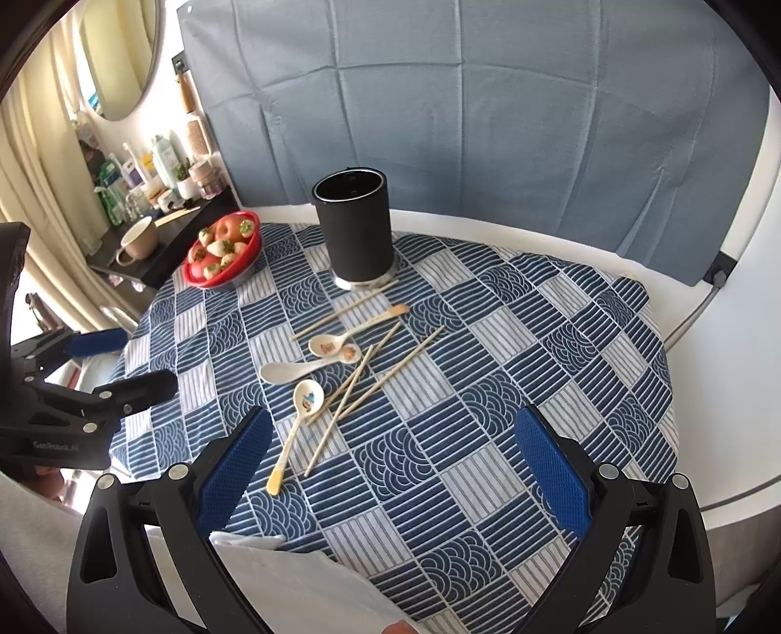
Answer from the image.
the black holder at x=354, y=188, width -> Best guess: 9.8 centimeters.
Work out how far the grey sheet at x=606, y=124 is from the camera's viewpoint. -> It's about 29.2 centimeters away.
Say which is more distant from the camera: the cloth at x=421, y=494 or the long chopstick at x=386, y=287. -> That would be the long chopstick.
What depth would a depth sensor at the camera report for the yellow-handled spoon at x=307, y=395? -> 36.9 centimeters or so.
